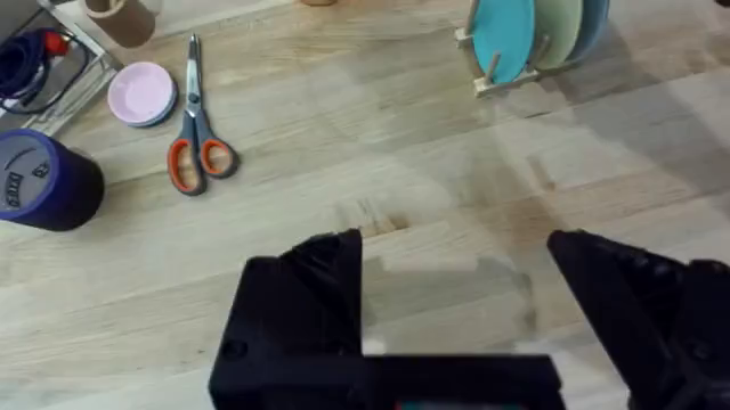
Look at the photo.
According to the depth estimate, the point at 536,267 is 437 mm from the camera.
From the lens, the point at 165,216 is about 479 mm away.
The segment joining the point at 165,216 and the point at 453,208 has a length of 327 mm.
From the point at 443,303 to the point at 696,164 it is 314 mm.
